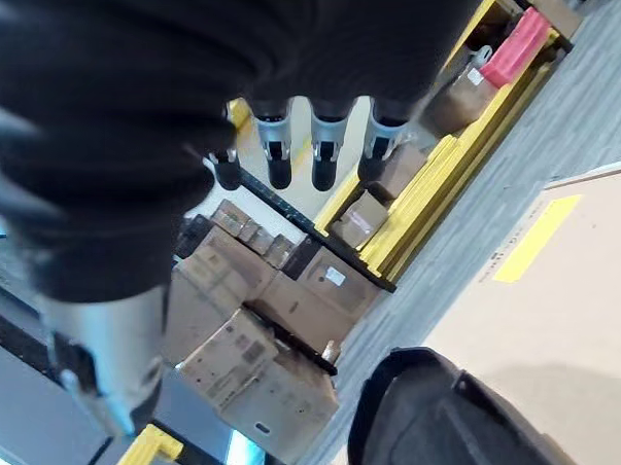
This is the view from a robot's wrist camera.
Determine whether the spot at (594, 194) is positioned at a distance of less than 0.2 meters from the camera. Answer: No
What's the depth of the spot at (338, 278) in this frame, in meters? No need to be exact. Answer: 1.59 meters
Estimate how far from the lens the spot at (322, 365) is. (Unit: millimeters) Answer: 1475 millimeters
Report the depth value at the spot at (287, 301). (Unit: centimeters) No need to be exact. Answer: 156 centimeters
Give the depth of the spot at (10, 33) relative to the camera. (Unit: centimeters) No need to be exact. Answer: 5 centimeters
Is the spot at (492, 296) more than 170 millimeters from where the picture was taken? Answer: Yes
